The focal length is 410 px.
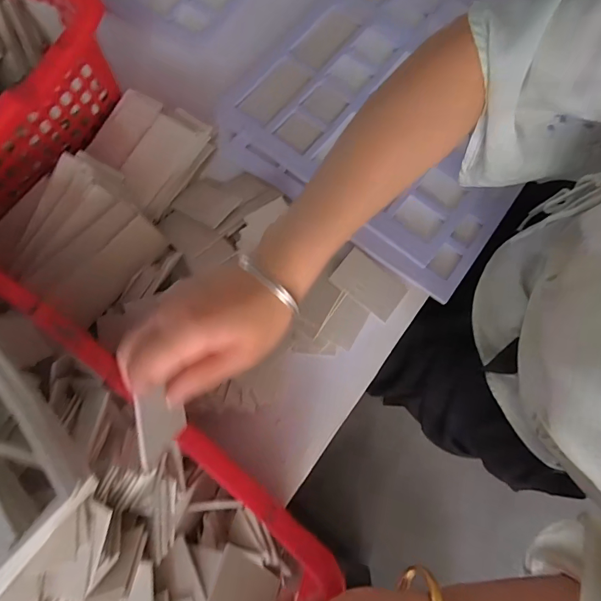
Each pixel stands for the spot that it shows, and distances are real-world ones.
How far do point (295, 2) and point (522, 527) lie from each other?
1456 millimetres

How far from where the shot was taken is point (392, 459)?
1.25 meters

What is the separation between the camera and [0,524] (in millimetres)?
280

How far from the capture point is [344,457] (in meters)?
1.22

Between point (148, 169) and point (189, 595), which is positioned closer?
point (189, 595)

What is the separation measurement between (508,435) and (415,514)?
94.8 cm

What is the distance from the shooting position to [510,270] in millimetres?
433

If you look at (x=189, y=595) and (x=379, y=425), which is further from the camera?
(x=379, y=425)

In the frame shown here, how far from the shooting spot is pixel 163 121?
511 mm

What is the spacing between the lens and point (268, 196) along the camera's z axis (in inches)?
19.82

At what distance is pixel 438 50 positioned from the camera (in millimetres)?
261

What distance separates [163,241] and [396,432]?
1.00 metres

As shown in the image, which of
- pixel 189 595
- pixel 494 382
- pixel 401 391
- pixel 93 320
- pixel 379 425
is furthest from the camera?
pixel 379 425

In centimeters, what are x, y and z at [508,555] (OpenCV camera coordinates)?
(63.1, 76.6, 123.0)

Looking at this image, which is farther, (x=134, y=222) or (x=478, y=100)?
(x=134, y=222)

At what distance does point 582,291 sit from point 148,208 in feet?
1.50

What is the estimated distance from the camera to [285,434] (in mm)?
487

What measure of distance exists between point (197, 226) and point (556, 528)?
19.83 inches

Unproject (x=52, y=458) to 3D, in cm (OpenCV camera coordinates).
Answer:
(-17.3, 11.0, 30.0)

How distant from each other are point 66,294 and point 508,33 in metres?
0.48

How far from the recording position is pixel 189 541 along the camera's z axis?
35.4 cm

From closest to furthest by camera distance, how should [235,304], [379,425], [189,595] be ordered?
[235,304], [189,595], [379,425]

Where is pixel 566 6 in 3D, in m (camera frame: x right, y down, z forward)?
(0.152, -0.168, 0.216)
